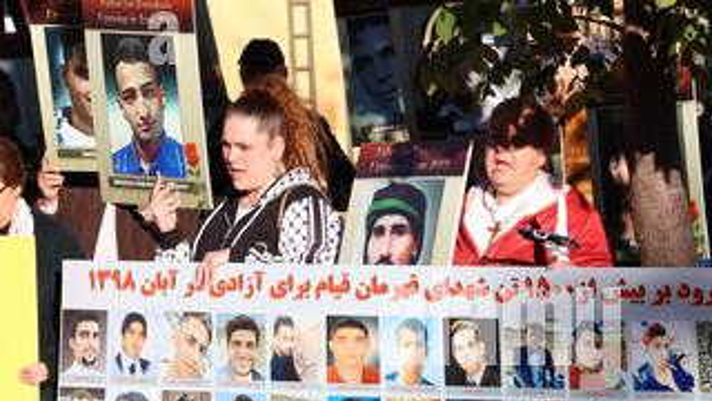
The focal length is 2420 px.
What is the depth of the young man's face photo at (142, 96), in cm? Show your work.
Edges: (136, 60), (145, 142)
Real size ~ 30.2 cm
Apparent size = sqrt((145 - 136)**2 + (142 - 60)**2) = 82 px
Distance = focal length * real size / apparent size = 2420 * 30.2 / 82 = 891.3 cm
